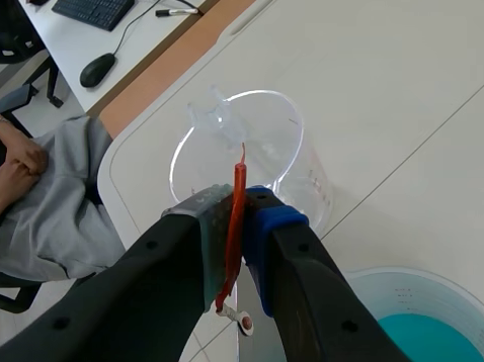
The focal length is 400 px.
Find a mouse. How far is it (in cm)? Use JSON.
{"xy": [97, 68], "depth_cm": 93.8}
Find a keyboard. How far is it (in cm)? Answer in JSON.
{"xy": [97, 7], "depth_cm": 111.2}
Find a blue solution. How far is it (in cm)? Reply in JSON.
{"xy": [435, 346], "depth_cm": 20.8}
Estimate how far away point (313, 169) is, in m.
0.259
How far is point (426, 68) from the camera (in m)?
0.318
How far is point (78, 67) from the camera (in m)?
1.025
